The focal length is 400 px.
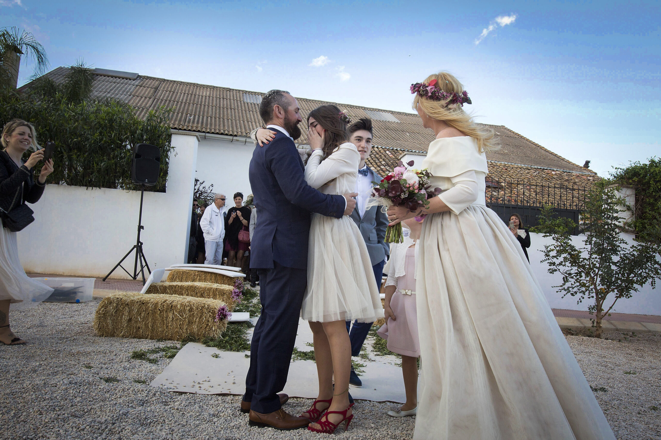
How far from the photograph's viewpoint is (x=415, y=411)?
269cm

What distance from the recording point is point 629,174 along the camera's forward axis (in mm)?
8578

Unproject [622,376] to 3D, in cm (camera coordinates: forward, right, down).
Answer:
(407, 295, 159)

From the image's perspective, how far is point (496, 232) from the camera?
6.98ft

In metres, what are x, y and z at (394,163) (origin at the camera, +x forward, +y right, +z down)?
(16.34, 2.62, -2.32)

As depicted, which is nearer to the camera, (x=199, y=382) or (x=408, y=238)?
(x=199, y=382)

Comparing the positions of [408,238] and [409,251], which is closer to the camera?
[409,251]

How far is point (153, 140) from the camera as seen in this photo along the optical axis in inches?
363

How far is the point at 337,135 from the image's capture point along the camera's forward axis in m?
2.71

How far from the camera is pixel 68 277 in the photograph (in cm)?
774

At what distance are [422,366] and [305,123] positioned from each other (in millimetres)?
16827

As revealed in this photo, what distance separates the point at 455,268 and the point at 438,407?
0.67 metres

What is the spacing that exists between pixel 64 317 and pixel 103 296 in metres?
1.61

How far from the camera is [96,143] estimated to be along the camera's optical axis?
8828mm

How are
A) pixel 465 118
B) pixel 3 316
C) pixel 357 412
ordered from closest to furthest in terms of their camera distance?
pixel 465 118 → pixel 357 412 → pixel 3 316

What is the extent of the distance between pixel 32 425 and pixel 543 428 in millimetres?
2445

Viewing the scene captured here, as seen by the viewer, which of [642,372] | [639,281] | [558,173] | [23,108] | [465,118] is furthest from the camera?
[558,173]

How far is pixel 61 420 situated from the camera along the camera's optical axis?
2113 millimetres

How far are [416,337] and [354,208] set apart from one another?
3.55ft

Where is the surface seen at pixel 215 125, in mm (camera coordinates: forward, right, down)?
(15805, -4501, -3715)

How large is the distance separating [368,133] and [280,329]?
1.90 meters

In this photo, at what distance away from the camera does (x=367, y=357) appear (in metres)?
4.03

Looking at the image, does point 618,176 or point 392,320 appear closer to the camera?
point 392,320
